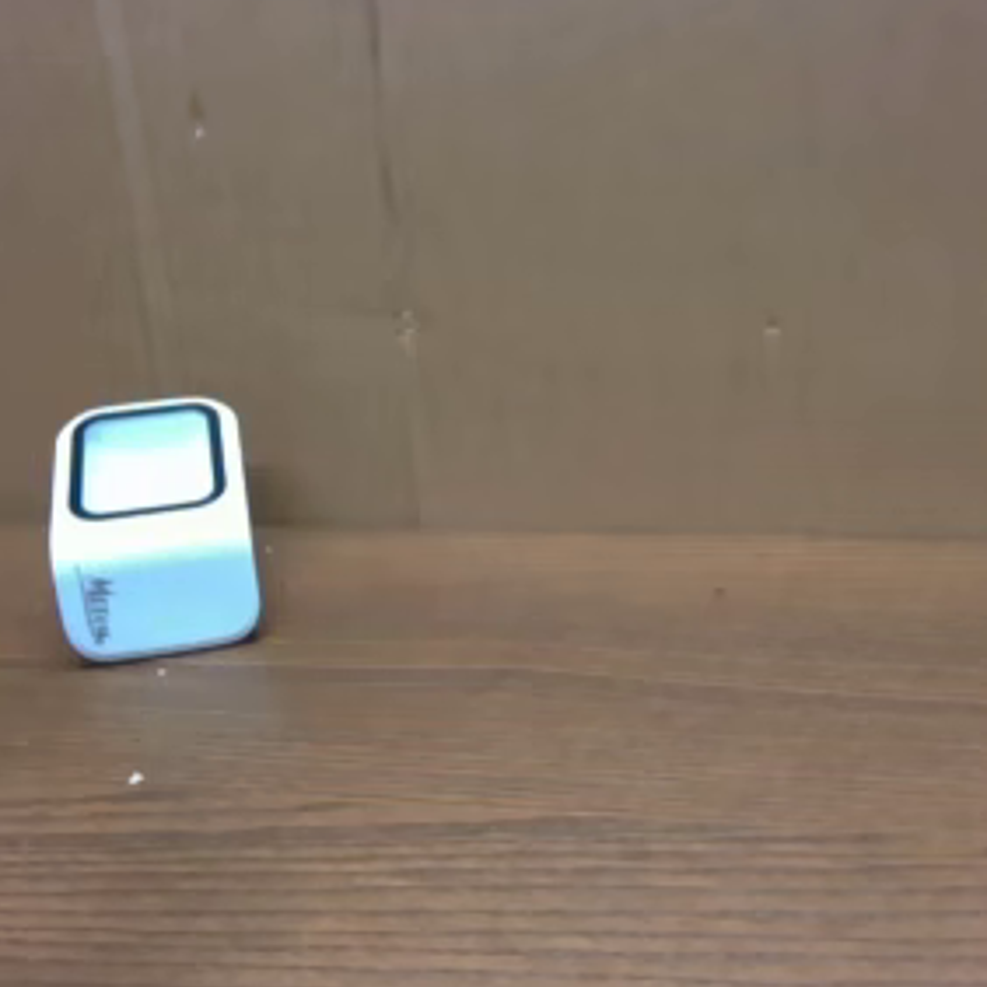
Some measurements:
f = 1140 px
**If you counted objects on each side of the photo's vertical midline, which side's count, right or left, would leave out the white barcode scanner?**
right

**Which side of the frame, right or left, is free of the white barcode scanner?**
right

